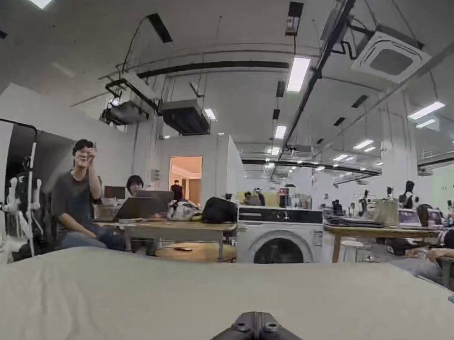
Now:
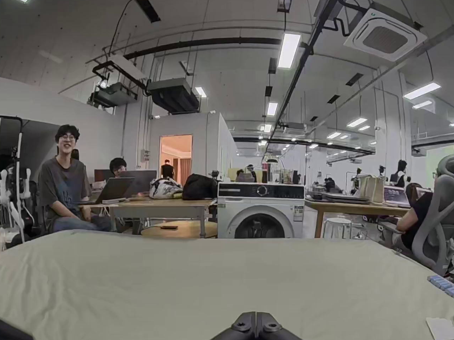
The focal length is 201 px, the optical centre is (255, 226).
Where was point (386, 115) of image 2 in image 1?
[391, 136]
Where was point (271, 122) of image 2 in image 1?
[279, 145]
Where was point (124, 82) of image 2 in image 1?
[136, 100]
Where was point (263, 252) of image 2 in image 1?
[290, 278]
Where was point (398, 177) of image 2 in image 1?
[406, 198]
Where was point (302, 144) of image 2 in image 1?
[308, 167]
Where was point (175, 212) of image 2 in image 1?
[194, 235]
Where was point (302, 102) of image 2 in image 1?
[309, 125]
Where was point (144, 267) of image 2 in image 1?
[172, 293]
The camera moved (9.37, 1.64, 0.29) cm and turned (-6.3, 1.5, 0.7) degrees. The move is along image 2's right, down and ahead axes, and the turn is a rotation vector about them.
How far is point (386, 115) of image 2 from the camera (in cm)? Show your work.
Same point in image 1: (391, 136)
Lens distortion: too large to triangulate
Estimated depth ≈ 484.3 cm
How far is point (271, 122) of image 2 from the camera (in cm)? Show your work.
Same point in image 1: (279, 145)
Lens distortion: too large to triangulate
Estimated depth ≈ 786.5 cm
